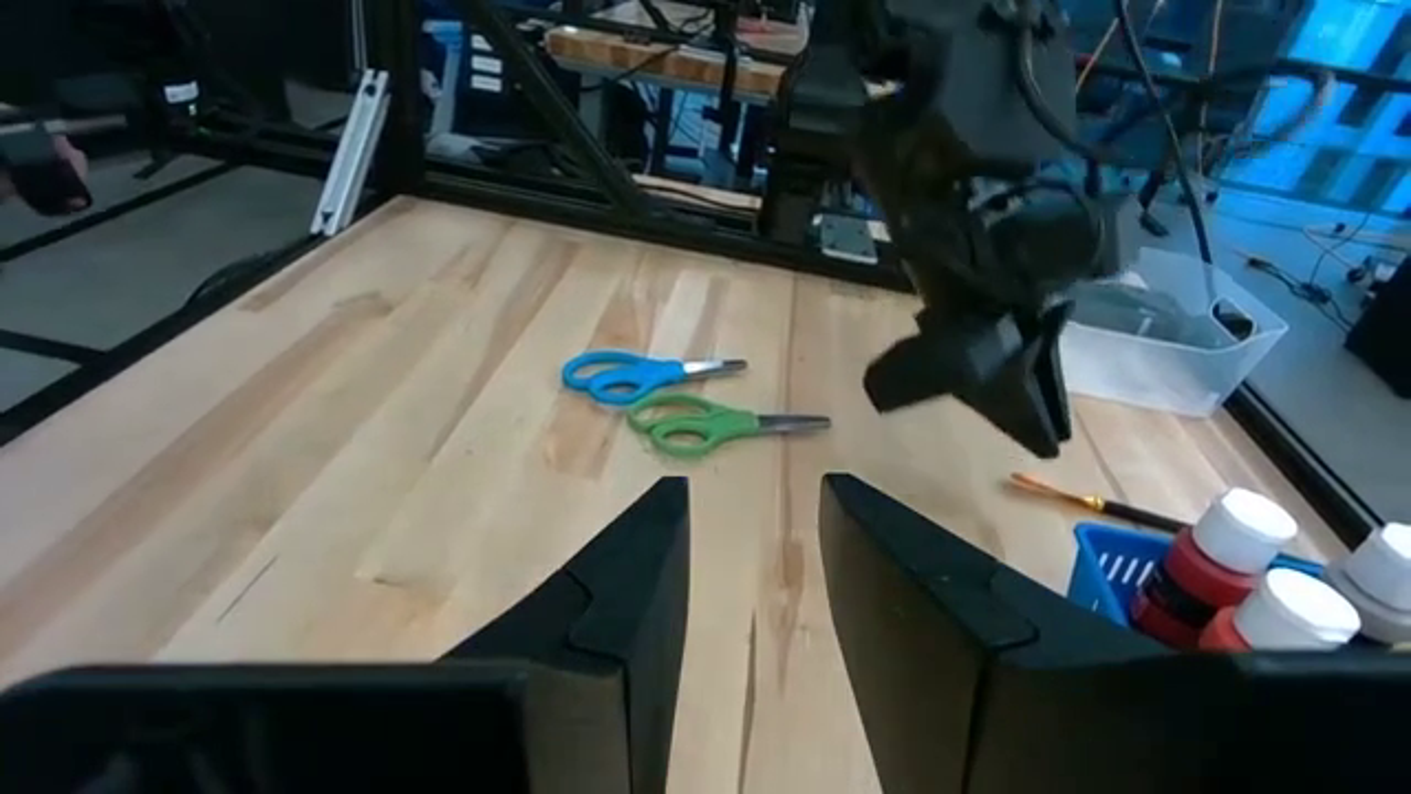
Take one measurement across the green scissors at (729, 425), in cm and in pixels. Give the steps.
Real size ≈ 12.5 cm
Opposite edges: (629, 425), (830, 425)
Size in the image = 830 - 629 = 201 px
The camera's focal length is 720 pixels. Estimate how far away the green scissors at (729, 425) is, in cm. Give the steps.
Depth = focal length · real size / size in the image = 720 · 12.5 / 201 = 44.8 cm
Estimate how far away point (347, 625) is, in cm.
28.8
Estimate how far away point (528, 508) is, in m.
0.357
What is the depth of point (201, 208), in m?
2.445
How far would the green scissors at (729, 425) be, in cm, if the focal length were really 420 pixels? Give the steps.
Depth = focal length · real size / size in the image = 420 · 12.5 / 201 = 26.1 cm
